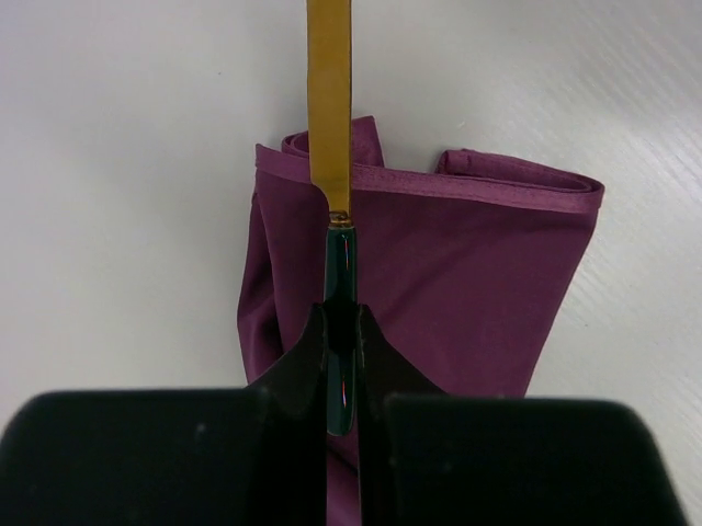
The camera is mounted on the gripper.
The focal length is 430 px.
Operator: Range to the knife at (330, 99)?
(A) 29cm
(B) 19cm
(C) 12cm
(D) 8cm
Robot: (C) 12cm
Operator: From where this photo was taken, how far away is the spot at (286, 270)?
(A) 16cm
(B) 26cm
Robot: (A) 16cm
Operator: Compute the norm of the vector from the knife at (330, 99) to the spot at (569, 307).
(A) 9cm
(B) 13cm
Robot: (B) 13cm
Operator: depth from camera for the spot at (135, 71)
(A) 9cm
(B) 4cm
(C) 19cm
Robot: (C) 19cm
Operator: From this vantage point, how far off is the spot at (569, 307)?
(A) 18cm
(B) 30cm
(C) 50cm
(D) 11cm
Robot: (A) 18cm
